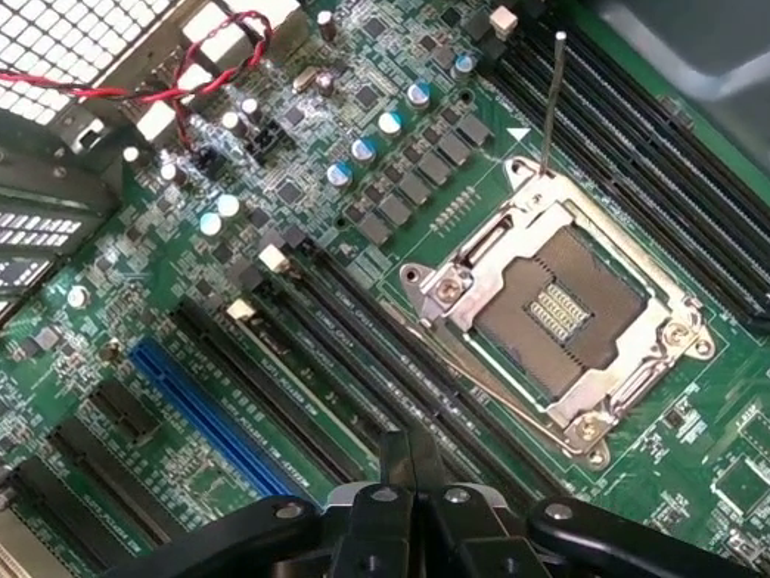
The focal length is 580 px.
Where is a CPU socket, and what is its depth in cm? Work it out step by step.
Position in the image: (567, 313)
Endpoints: (474, 234), (640, 397)
Span in the image = √((640 - 474)² + (397 - 234)²) = 233 px
Actual span ≈ 8.4 cm
Depth = focal length × actual span / span in the image = 580 × 8.4 / 233 = 20.9 cm
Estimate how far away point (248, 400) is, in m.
0.214
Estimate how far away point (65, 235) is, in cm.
20.2
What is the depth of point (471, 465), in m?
0.210
